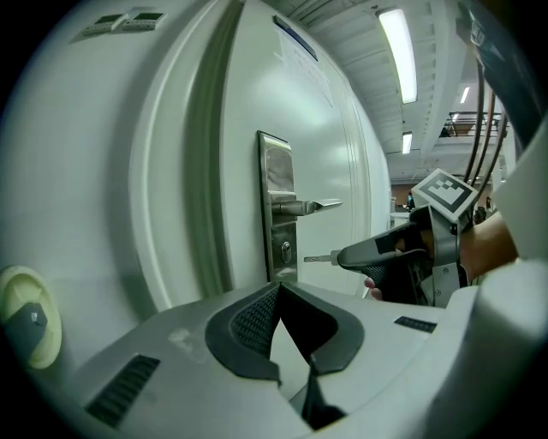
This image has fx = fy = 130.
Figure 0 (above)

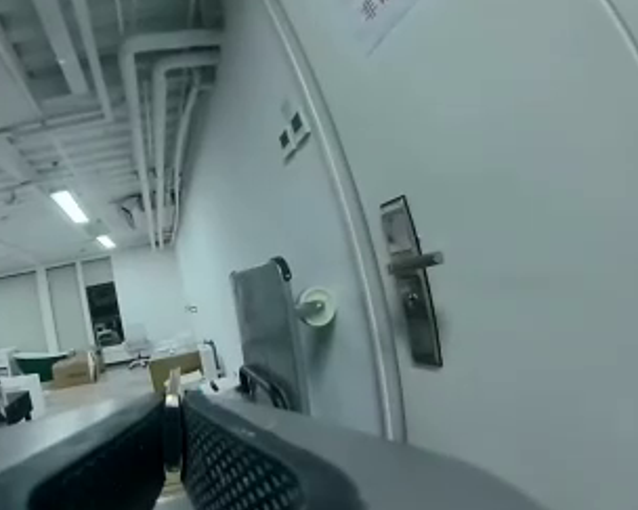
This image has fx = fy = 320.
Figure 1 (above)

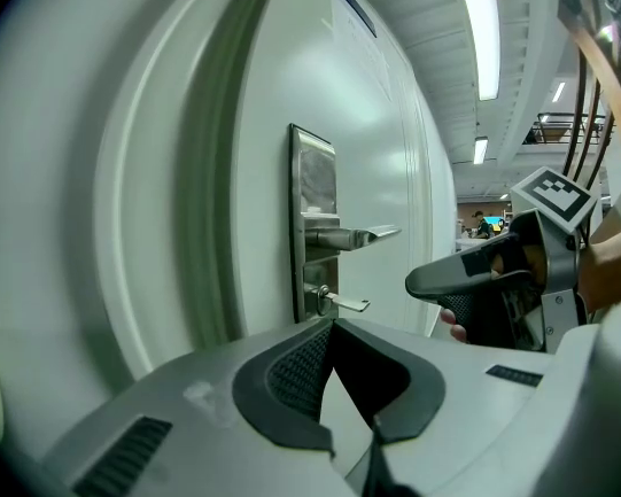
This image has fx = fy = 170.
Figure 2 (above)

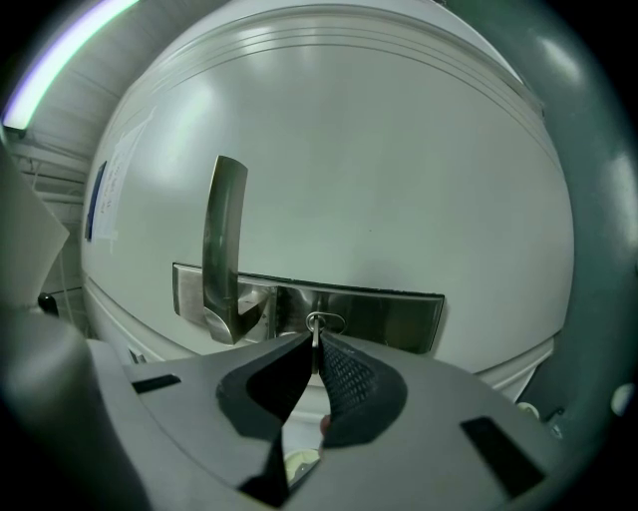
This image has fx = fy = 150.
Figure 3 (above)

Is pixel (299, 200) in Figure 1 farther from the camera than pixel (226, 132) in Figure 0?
Yep
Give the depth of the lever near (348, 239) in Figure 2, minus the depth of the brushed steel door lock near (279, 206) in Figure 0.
-0.038 meters
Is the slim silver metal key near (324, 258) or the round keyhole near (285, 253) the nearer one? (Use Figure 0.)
The slim silver metal key
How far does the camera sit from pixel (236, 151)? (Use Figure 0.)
0.162 meters
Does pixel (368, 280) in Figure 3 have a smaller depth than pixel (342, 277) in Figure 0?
Yep
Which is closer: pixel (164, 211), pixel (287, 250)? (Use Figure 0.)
Pixel (164, 211)
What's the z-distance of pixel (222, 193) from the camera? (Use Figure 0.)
0.154 meters
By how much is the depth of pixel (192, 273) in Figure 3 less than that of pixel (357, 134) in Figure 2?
0.119 meters
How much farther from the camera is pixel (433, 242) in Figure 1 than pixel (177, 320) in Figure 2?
0.492 meters
